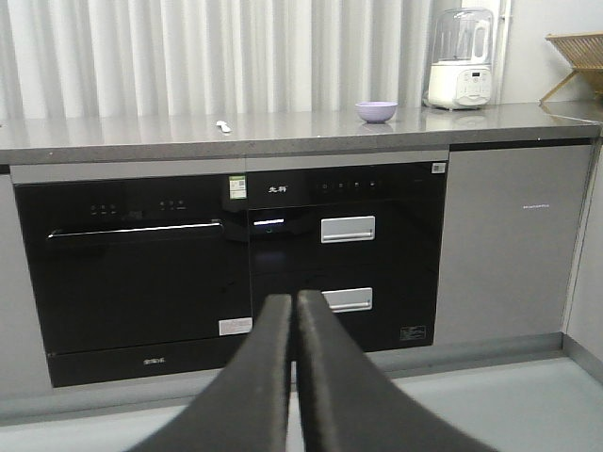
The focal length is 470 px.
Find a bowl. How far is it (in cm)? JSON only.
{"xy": [373, 112], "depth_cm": 143.8}
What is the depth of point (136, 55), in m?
1.712
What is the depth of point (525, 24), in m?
1.880
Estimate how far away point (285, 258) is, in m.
1.358
